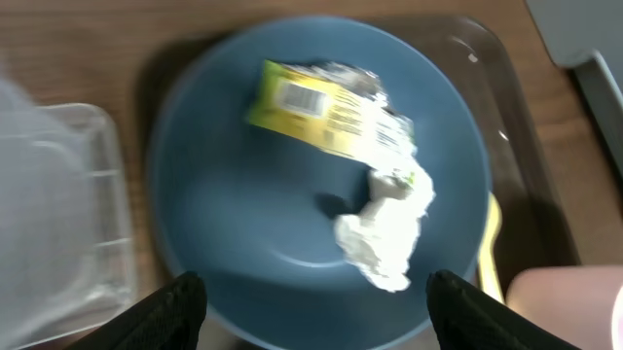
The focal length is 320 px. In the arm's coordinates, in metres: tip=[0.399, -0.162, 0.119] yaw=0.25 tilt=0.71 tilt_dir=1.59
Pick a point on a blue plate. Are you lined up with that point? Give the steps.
Blue plate: at (249, 190)
Going straight down, the gripper lands at: (276, 266)
Gap right in the picture ≈ -0.020 m
Gap up in the picture ≈ 0.051 m
Picture right, in the arm's axes = (cos(yaw), sin(yaw)) = (cos(0.25), sin(0.25)) = (0.969, 0.247)
Picture up, in the arm's axes = (-sin(yaw), cos(yaw)) = (-0.247, 0.969)
Move = gap right × picture right + gap up × picture up = -0.020 × (0.969, 0.247) + 0.051 × (-0.247, 0.969) = (-0.032, 0.044) m
Target = tip + move = (0.399, -0.162) + (-0.032, 0.044) = (0.367, -0.118) m
Length of the move = √((-0.032)² + 0.044²) = 0.054 m
Lined up (within 0.02 m)? 0.054 ≥ 0.02, so no
